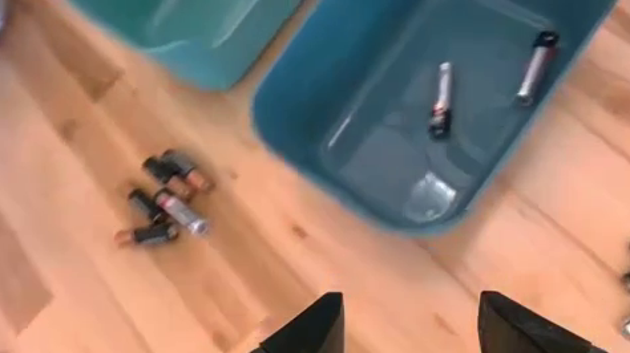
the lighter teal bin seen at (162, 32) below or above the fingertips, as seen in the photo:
above
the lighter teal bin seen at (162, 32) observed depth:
0.386m
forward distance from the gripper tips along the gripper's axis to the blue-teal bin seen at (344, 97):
0.242m
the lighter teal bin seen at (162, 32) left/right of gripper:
left
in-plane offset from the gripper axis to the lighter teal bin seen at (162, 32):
left 0.195m, up 0.097m
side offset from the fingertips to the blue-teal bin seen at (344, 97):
left 0.027m
